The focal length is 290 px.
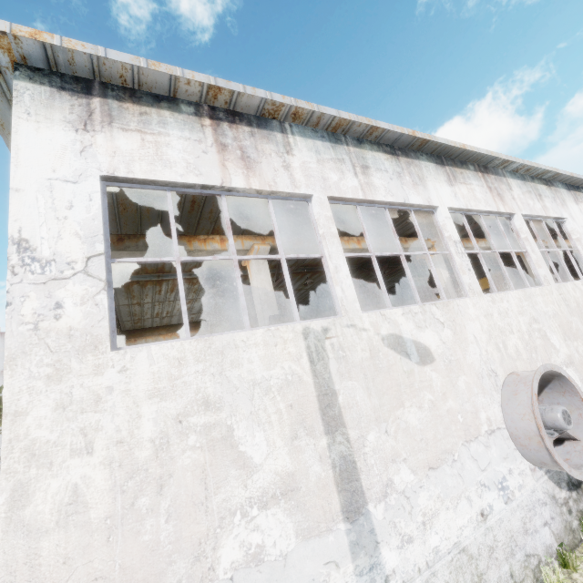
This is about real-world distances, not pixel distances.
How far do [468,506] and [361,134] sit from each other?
26.9 ft

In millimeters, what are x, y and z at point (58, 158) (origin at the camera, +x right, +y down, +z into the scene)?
(-3309, -1884, 4145)

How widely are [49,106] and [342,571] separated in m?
7.81

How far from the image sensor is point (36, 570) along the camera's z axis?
9.12 feet

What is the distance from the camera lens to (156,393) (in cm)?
369

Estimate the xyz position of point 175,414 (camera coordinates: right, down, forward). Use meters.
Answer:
(-1.47, 1.57, 3.70)

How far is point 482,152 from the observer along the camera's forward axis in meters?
9.39

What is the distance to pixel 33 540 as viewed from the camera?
112 inches

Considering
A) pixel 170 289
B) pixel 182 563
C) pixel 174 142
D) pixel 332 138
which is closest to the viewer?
pixel 182 563

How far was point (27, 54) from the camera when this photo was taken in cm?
429

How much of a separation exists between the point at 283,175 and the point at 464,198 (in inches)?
239

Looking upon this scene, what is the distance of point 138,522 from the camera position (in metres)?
3.21

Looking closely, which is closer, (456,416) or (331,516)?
(331,516)

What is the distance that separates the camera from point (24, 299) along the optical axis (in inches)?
135

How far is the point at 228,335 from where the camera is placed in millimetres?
4324

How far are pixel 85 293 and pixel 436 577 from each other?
6.53m

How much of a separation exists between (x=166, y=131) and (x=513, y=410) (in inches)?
342

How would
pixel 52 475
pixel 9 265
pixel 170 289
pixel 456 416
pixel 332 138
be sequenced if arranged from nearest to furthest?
pixel 52 475, pixel 9 265, pixel 456 416, pixel 332 138, pixel 170 289

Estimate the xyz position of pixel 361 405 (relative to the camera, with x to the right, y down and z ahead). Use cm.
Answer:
(117, 191, 488)

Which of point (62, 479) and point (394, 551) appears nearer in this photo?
point (62, 479)

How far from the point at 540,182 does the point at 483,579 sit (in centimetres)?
1358

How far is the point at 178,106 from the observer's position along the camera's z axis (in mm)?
5363
